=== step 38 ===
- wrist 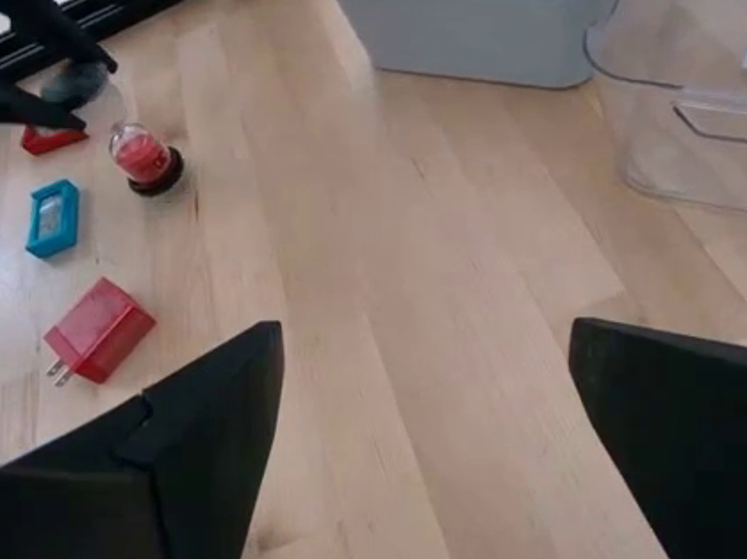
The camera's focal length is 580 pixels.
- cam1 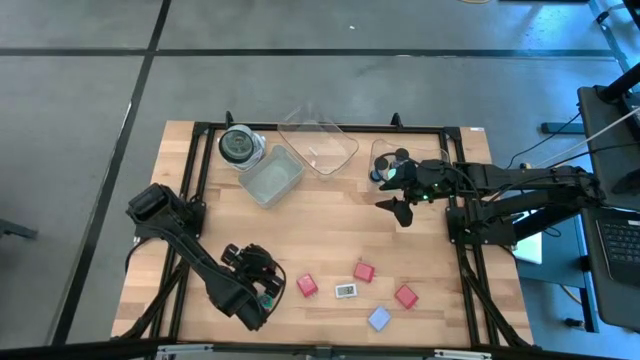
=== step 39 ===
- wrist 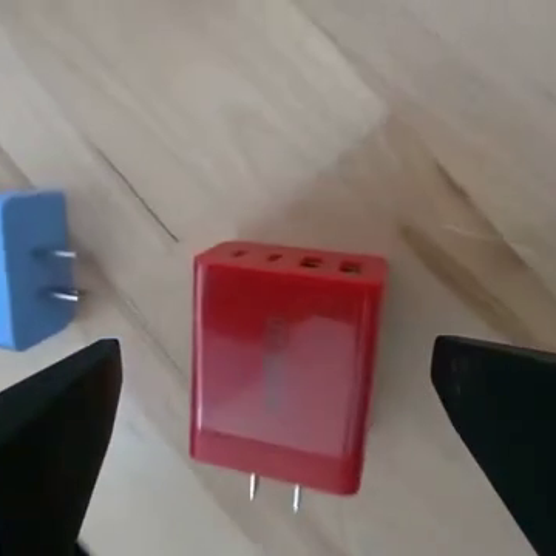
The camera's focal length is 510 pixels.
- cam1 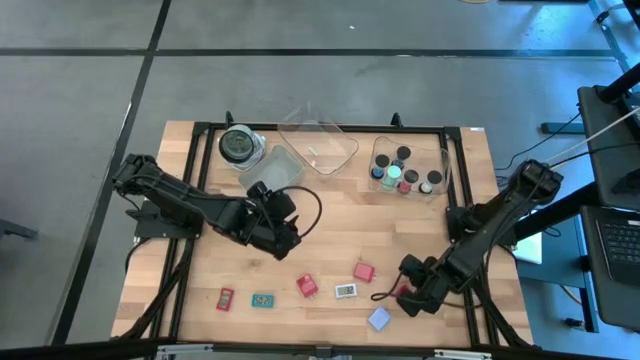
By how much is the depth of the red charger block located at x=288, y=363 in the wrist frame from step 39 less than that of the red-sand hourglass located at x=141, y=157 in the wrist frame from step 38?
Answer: 308 mm.
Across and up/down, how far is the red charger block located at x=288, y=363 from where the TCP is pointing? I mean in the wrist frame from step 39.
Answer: 2 mm to the right / 4 mm down.
